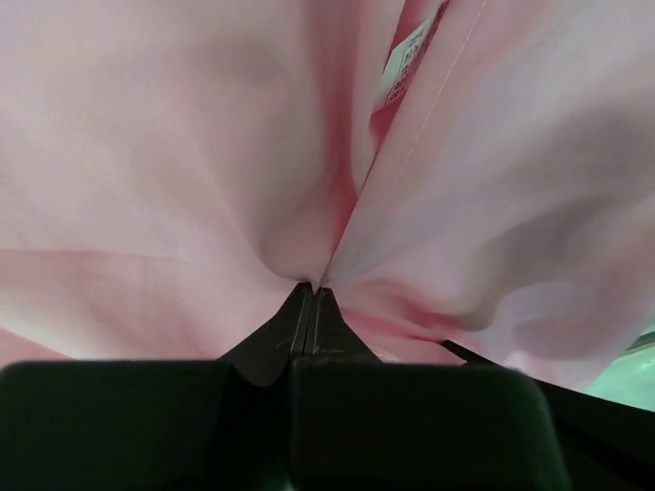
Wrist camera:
Holding the pillowcase at (155, 153) in place, would the gripper need a rightward shift to come in line with it?
=> no
Should the white label at (406, 60) go left or right, in this view, to end up in line with the gripper?
=> left
With respect to the image's vertical axis, is the white label at (406, 60) displaced down or up from the pillowcase at (155, 153)?
=> up
